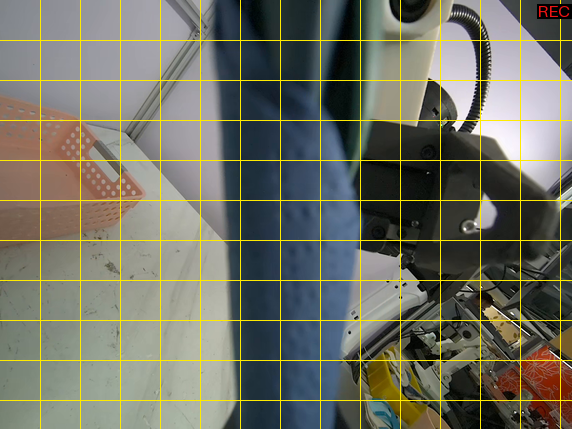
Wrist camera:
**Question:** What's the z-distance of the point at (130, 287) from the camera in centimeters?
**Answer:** 40.6

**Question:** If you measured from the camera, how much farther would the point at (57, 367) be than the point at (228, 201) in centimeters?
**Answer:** 20.5

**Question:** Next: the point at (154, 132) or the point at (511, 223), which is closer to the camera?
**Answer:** point at (511, 223)

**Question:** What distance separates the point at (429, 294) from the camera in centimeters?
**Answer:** 43.0

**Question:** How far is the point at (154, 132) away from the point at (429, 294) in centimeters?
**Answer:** 87.9

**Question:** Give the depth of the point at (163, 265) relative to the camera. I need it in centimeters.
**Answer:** 49.3

